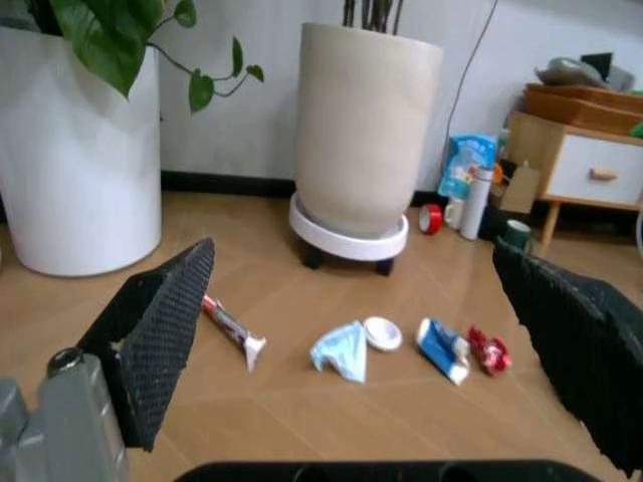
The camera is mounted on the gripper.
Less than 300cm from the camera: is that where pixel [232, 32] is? yes
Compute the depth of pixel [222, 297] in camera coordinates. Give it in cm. I'd estimate 83.7cm.
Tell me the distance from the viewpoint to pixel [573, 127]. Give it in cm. 126.4cm from the camera.
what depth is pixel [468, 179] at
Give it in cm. Roughly 138.7cm from the viewpoint.
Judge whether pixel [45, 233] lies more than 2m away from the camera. no
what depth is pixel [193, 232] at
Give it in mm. 1068mm, roughly.
